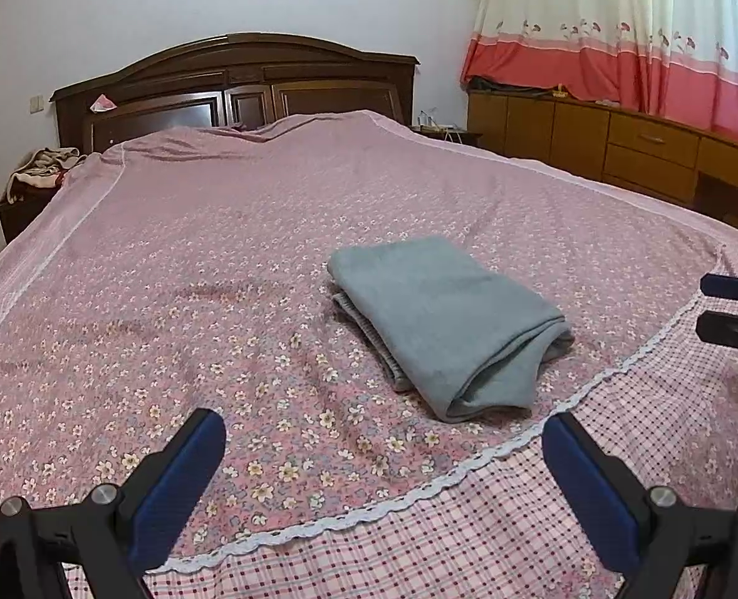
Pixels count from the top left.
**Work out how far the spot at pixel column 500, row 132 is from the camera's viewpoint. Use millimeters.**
2651

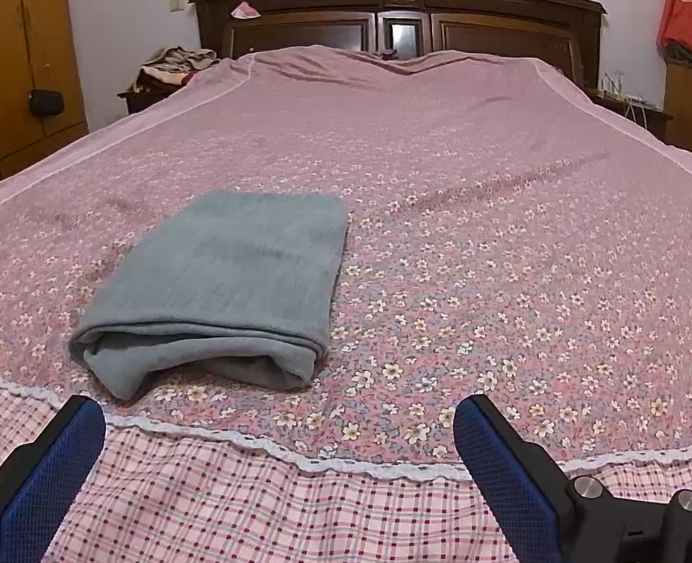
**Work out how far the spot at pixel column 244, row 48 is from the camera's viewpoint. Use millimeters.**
2009

